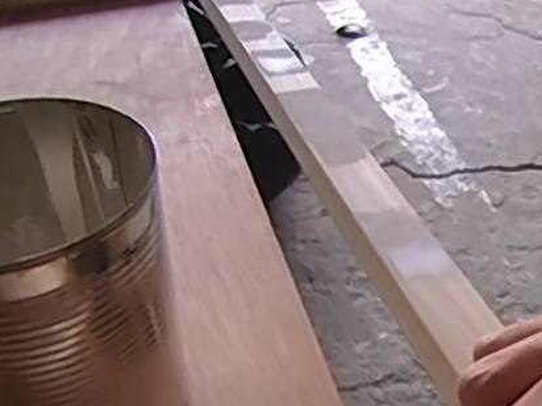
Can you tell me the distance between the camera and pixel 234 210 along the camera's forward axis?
43.3 cm

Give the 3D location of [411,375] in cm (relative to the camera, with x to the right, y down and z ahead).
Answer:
(23.5, 28.9, 133.4)

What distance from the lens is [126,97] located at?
52.6 centimetres

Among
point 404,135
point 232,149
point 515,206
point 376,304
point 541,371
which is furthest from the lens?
point 404,135

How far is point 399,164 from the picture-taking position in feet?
6.157

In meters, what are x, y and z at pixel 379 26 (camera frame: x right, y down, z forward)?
(0.344, -0.558, 2.562)

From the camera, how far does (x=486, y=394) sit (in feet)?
0.780

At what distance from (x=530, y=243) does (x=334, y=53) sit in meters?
0.990

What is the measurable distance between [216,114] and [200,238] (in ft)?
0.412

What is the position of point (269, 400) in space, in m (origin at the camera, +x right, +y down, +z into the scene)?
(-0.001, 0.078, 0.315)

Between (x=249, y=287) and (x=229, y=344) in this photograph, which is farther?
(x=249, y=287)

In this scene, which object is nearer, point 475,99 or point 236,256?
point 236,256

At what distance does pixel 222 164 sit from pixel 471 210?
132.0cm

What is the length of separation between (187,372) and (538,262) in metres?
1.353

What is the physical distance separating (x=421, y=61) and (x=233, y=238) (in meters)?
2.017

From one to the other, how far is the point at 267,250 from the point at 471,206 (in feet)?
4.539

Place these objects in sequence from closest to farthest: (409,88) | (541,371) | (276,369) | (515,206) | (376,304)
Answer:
(541,371) → (276,369) → (376,304) → (515,206) → (409,88)

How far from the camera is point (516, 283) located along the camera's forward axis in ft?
4.916

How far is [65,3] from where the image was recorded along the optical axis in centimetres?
67.8

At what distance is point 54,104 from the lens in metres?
0.301

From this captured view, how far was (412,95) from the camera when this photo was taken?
216.5 cm

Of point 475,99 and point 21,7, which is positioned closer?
point 21,7

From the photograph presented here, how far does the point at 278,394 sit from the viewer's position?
1.040ft
